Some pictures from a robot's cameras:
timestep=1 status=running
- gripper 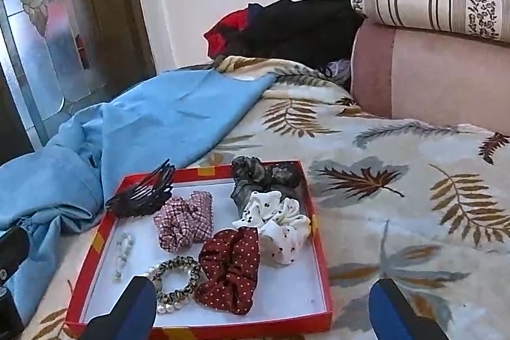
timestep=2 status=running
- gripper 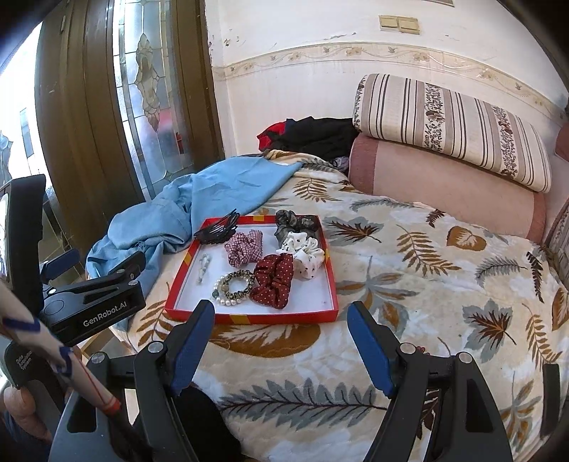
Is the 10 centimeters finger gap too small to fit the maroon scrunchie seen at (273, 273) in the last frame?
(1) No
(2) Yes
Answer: 1
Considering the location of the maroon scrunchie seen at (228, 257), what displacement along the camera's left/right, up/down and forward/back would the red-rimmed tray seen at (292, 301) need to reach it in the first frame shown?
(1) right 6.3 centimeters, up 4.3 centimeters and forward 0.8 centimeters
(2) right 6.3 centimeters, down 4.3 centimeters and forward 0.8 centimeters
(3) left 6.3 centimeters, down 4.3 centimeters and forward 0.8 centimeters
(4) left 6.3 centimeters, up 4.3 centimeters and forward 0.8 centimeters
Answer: 4
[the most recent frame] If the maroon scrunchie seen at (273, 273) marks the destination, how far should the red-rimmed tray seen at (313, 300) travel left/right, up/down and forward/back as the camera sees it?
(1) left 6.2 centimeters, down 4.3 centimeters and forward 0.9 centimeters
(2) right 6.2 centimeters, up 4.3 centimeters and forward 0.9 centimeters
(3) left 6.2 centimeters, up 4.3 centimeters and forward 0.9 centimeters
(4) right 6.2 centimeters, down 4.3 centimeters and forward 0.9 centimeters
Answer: 3
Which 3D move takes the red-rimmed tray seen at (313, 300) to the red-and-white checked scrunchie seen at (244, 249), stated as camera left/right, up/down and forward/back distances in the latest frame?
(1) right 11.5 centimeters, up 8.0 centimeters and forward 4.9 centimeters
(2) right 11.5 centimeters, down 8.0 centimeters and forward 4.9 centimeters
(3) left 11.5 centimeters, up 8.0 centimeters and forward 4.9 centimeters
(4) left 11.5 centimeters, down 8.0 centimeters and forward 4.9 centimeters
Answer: 3
